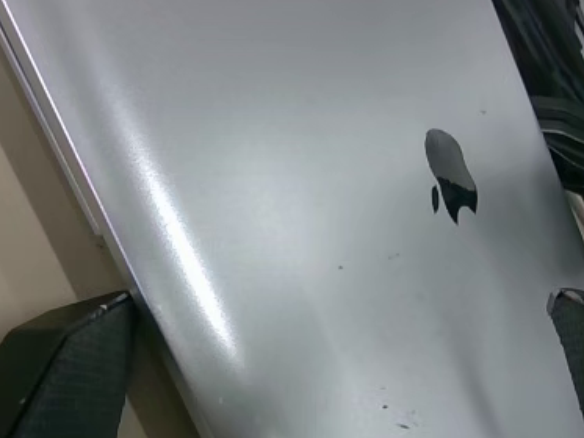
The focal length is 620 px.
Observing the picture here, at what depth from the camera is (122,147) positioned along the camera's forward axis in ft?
0.318

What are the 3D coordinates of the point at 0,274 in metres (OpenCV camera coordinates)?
(-0.041, 0.008, 0.086)

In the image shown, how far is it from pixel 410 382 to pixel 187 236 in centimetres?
6.0

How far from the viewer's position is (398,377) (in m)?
0.123

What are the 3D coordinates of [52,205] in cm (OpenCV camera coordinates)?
(-3.7, -0.2, 9.4)

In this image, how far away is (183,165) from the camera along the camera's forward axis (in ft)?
0.324

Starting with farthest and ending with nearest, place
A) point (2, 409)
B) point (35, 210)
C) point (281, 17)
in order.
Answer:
point (281, 17) → point (35, 210) → point (2, 409)

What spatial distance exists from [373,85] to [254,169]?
0.165 feet

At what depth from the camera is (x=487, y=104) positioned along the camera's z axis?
7.76 inches

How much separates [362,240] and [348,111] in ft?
0.097

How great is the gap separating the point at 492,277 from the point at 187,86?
0.336 ft

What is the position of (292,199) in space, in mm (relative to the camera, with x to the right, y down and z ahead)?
(0, -4, 116)

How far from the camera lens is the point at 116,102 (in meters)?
0.097

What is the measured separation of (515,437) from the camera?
5.90 inches

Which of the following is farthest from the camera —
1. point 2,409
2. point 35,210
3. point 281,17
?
point 281,17

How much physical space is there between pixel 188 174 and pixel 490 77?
14.0 centimetres

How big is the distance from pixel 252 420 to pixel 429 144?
0.304 feet

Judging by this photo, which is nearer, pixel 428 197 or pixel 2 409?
pixel 2 409

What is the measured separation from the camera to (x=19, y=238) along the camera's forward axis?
0.089 meters

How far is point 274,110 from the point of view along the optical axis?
0.391 ft

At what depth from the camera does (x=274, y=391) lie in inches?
3.89

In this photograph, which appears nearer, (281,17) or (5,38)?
(5,38)

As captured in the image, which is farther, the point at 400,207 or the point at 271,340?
the point at 400,207
